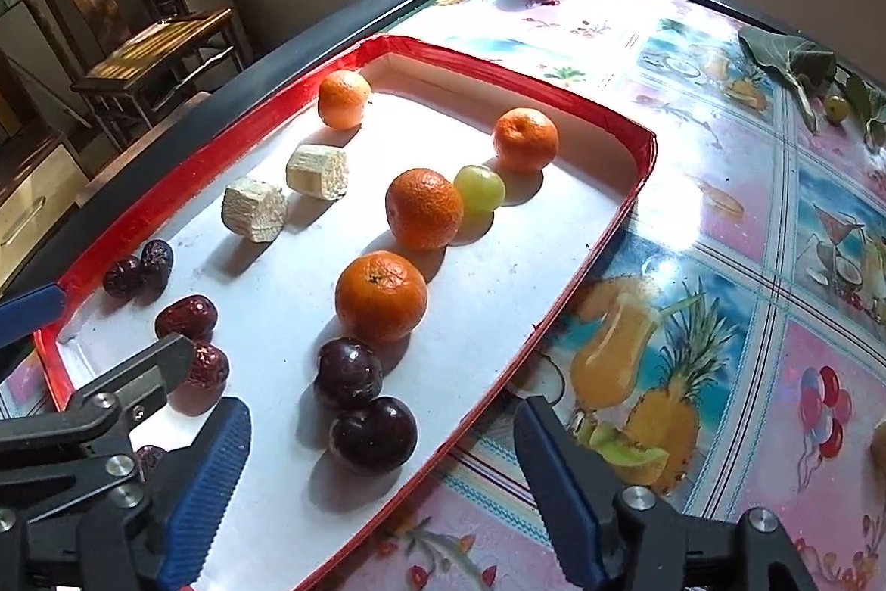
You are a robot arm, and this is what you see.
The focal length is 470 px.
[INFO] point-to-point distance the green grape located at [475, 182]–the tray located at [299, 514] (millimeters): 164
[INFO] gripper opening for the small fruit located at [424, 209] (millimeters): 34
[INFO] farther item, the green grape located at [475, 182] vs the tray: green grape
